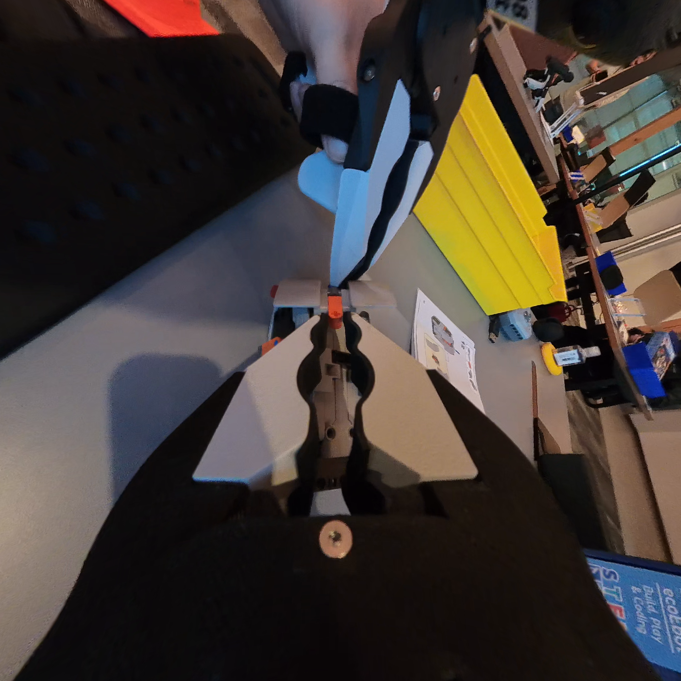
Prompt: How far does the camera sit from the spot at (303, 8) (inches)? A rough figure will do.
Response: 6 inches

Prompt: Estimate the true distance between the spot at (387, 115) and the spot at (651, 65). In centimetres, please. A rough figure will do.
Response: 205 centimetres

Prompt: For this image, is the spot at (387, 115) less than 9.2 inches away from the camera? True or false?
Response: true

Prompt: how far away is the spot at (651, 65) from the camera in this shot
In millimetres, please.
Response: 1247 millimetres

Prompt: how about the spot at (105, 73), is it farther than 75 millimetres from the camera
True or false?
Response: true

